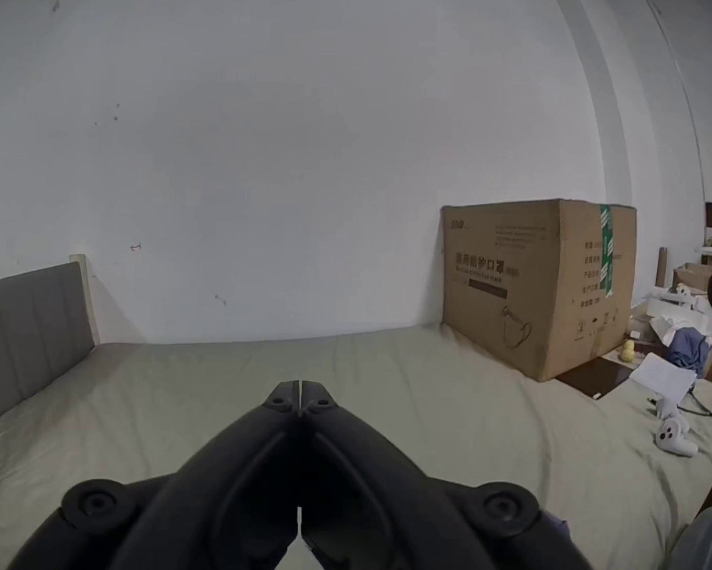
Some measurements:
**Question:** Pick the farther one: point (499, 367) or point (467, 176).
**Answer:** point (467, 176)

**Question:** Tell me the distance between point (318, 338) and point (499, 367).
**Answer:** about 66.1 cm

**Question:** How far does point (318, 338) lie from the point of view of this shot?
**Answer:** about 113.7 cm

**Question:** Please verify whether the lens is less than 60 cm from point (218, 84). Answer yes or no.
**Answer:** no

